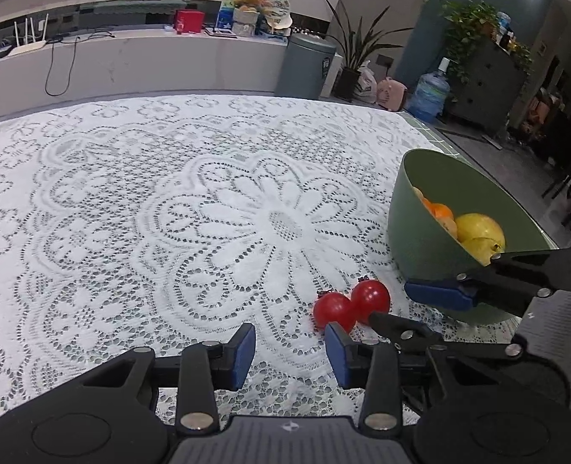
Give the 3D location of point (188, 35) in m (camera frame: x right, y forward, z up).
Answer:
(-0.490, 1.315, 1.006)

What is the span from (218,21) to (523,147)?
4.439 m

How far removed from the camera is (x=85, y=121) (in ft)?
1.118

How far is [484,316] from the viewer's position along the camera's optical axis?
0.213 meters

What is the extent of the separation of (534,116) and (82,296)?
5564mm

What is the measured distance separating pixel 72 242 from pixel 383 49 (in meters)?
2.633

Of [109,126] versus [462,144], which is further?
[462,144]

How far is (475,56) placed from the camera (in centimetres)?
208.5

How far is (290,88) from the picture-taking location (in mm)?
1586

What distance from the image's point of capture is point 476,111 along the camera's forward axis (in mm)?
2561

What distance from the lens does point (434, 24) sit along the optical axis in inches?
78.75

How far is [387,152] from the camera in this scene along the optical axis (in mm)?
478

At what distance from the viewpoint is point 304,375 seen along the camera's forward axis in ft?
0.610

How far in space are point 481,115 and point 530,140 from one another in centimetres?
210.8

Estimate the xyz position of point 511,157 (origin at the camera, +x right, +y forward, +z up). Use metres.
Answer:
(2.505, 2.771, 0.884)

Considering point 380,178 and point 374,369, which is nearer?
point 374,369
